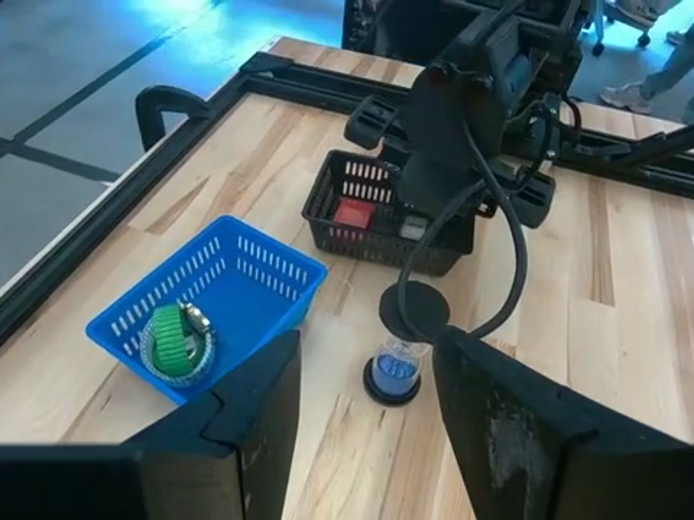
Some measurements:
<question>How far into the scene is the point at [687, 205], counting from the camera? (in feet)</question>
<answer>approximately 1.9 feet</answer>
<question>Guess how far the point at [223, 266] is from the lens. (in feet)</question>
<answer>approximately 1.4 feet</answer>
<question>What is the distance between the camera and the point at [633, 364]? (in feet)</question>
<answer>approximately 1.3 feet</answer>
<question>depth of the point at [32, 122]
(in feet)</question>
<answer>approximately 6.5 feet</answer>
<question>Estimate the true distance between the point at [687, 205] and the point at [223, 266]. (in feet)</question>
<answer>approximately 1.8 feet</answer>
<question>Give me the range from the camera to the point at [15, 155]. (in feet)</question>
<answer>approximately 6.0 feet</answer>
